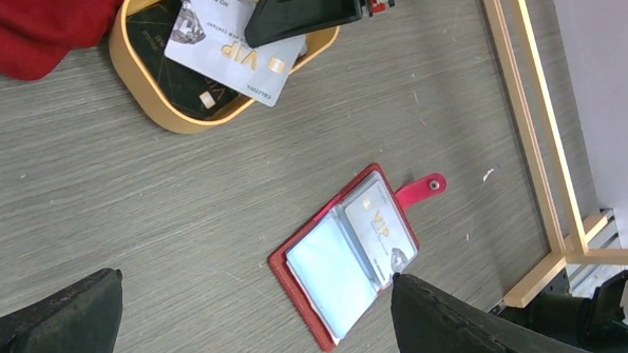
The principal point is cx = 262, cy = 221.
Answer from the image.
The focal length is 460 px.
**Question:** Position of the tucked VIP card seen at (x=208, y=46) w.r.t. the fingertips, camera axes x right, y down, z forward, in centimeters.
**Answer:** (-3.5, -13.9, 16.8)

